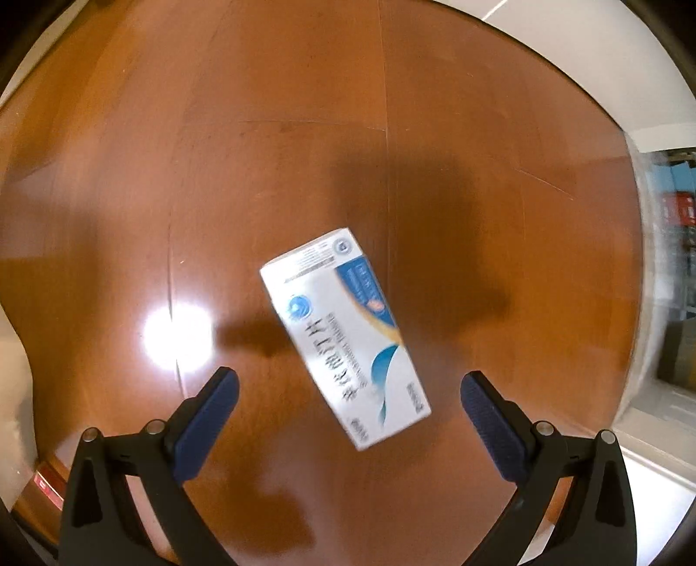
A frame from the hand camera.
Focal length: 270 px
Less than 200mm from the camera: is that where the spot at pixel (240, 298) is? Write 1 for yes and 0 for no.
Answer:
1
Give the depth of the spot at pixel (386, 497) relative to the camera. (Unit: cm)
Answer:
17.7
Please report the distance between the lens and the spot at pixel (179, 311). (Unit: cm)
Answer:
13.0
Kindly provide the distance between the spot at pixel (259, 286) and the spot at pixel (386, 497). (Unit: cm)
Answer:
19.6
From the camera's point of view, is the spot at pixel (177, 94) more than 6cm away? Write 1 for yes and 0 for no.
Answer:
1
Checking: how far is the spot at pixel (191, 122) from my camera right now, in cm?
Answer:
11.9
